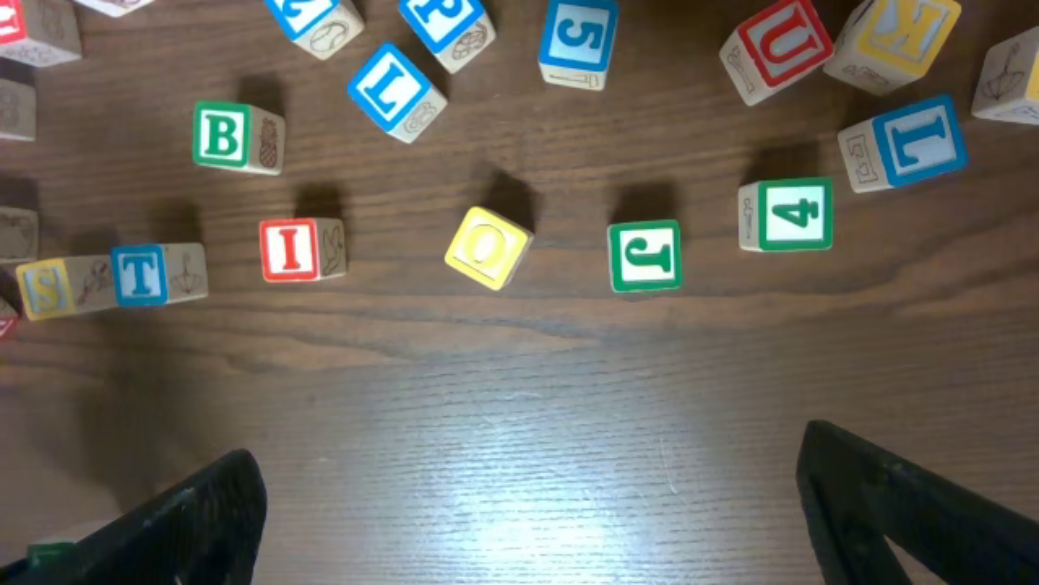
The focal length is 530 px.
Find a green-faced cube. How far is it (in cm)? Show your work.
Pixel: (784, 205)
Opposite edges: (786, 181), (786, 251)
Size in pixels = 251 - 181 = 70 px
Real size ≈ 2.9 cm
Distance from the camera = focal length · real size / size in pixels = 530 · 2.9 / 70 = 22.0 cm
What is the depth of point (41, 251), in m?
0.307
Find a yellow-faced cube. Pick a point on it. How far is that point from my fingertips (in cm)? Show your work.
Where the fingertips would meet: at (513, 483), depth ≈ 9.5 cm
Yellow-faced cube: at (492, 241), depth ≈ 23.9 cm
Ahead = object depth - fingertip depth = 23.9 - 9.5 = 14.4 cm
Right of the fingertips ≈ -1.0 cm
Down from the fingertips ≈ -5.7 cm
Straight-line distance = √(ahead² + right² + down²) = √(14.4² + (-1.0)² + (-5.7)²) = 15.5 cm
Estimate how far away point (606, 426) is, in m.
0.272
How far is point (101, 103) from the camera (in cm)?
29.2
